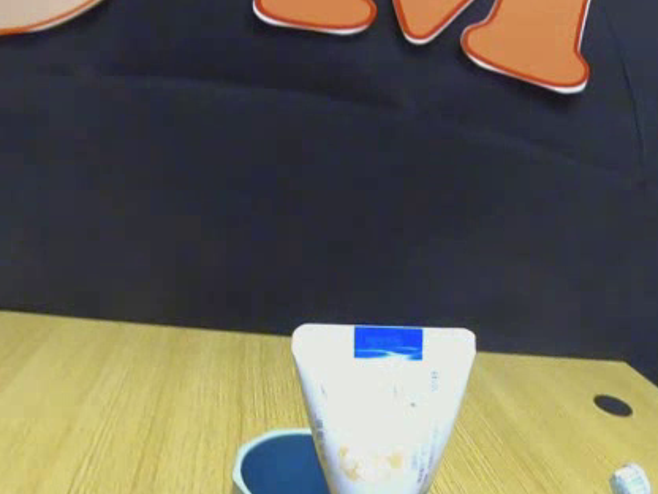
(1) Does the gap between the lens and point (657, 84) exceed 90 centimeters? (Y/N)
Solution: N.
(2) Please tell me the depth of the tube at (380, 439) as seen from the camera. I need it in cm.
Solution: 11.9
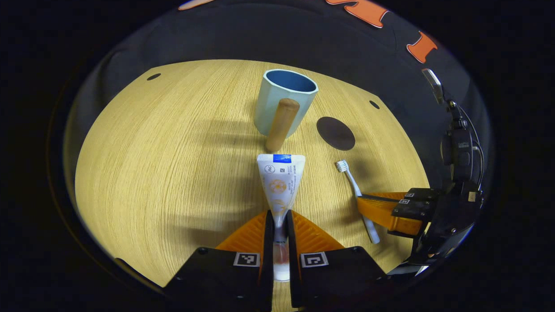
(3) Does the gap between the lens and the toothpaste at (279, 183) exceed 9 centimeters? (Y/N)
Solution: Y.
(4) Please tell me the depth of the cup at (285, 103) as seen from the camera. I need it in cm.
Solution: 15.5
